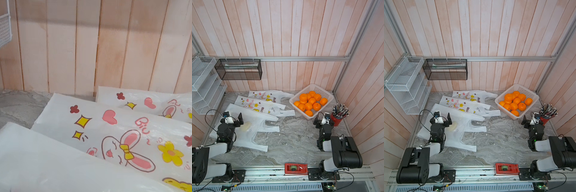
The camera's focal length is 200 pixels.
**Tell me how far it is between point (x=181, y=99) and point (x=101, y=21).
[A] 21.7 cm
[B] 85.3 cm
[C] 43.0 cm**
A

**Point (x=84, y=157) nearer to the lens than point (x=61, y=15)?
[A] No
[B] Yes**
B

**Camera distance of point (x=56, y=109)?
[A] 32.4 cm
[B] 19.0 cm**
A

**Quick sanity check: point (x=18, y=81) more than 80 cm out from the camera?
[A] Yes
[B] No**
B

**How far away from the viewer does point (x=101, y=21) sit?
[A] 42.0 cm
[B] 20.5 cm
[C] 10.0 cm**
A

